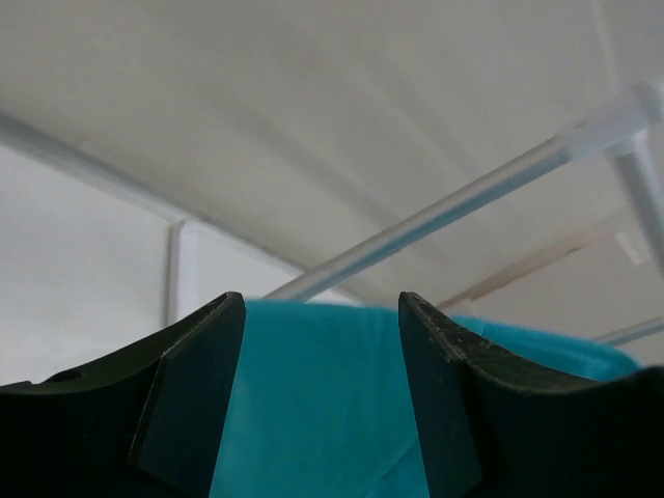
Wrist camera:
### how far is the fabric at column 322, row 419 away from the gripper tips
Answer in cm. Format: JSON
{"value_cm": 10.1}

